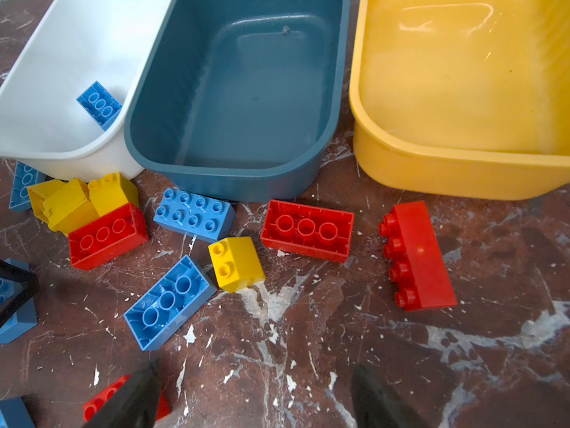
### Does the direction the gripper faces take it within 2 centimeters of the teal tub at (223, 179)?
No

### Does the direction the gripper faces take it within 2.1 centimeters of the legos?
No

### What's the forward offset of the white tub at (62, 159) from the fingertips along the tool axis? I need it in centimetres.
Roughly 15.5 centimeters

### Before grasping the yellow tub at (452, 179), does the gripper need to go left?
No

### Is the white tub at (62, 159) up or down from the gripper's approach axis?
Up

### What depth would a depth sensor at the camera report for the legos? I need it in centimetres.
Roughly 22.5 centimeters

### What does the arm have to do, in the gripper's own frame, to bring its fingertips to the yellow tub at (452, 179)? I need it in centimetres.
Right by 13.0 centimeters, up by 3.6 centimeters, forward by 10.4 centimeters

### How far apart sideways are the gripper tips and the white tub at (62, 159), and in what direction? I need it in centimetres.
Left by 16.1 centimeters

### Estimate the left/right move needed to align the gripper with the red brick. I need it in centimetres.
Left by 12.8 centimeters

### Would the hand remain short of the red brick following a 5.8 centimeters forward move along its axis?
Yes

